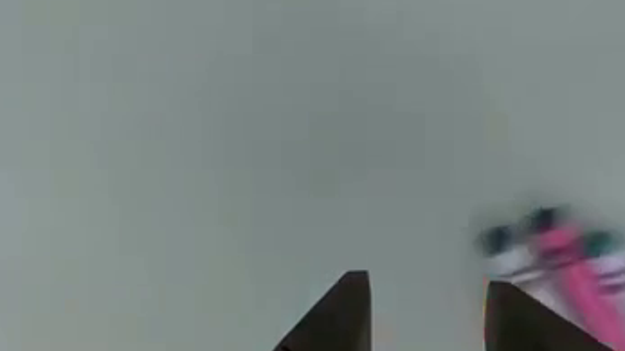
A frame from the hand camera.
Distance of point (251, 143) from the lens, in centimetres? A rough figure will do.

14 cm

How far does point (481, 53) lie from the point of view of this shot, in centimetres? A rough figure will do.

13 cm

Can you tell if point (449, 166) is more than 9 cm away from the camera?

Yes

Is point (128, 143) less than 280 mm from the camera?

Yes

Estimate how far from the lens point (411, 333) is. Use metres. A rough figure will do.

0.15 m

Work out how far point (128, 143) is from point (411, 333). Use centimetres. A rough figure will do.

9 cm

